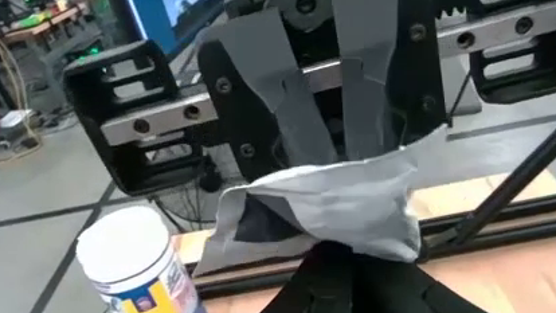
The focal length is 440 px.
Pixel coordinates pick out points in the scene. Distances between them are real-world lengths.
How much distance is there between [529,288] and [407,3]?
0.579m

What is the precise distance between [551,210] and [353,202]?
0.717 metres

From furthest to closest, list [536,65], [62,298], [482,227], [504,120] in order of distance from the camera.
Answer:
[504,120] → [62,298] → [482,227] → [536,65]

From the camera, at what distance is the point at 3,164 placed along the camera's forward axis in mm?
3748

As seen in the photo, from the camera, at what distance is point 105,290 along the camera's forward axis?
528 mm

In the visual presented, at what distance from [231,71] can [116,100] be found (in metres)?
0.054

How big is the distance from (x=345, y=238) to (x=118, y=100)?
0.117 meters

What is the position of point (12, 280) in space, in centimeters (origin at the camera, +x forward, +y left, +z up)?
(233.0, 138.6, -64.8)

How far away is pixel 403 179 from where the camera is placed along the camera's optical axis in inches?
3.42

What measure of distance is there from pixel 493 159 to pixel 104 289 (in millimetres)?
2194

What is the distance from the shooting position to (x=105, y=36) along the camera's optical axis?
5.316m

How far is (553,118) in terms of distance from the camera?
7.984 ft

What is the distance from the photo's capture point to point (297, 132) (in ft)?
0.387

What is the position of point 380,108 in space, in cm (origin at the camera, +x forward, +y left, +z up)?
(11.2, -2.7, 1.3)

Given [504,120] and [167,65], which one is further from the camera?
[504,120]

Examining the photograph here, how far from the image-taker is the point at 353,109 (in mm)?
113

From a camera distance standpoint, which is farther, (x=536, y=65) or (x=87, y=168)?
(x=87, y=168)

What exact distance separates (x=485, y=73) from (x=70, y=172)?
11.621ft

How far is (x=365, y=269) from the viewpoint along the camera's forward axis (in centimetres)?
8.2

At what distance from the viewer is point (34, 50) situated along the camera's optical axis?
4.256 metres

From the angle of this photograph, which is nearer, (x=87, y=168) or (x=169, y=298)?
(x=169, y=298)

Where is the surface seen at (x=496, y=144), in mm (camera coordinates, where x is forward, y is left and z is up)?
(2347, -1216, 68)

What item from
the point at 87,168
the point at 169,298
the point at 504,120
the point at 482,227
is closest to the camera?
the point at 169,298
